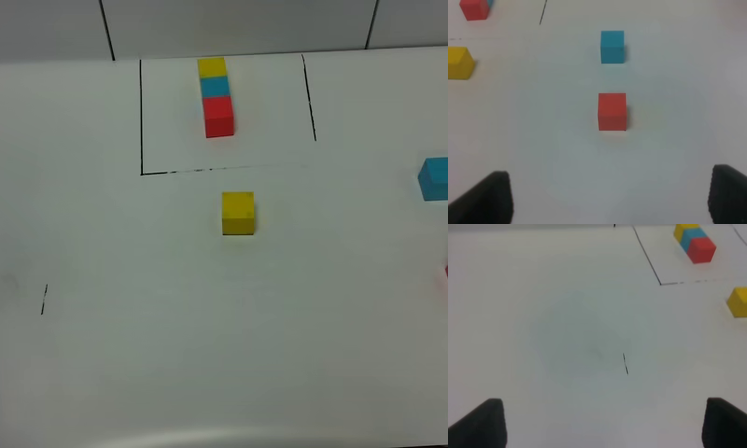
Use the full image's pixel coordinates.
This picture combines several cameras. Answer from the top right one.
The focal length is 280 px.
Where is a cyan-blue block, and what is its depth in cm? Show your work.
Position in the image: (612, 46)
Edge pixels: (612, 31), (613, 63)
Apparent span = √((613 - 612)² + (63 - 31)²) = 32 px
True span ≈ 5.1 cm
Depth = focal length · true span / apparent span = 280 · 5.1 / 32 = 44.6 cm
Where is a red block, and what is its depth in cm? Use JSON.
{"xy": [612, 110], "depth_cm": 36.1}
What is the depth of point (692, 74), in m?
0.44
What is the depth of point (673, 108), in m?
0.41
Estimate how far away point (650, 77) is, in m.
0.44
